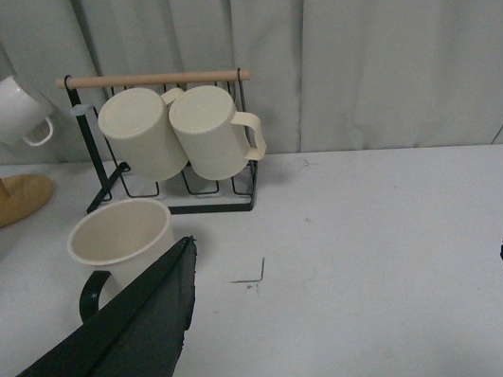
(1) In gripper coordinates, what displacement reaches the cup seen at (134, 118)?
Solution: 19.8 centimetres to the left, then 10.6 centimetres down, then 30.6 centimetres forward
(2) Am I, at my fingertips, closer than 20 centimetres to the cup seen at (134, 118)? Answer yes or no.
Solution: no
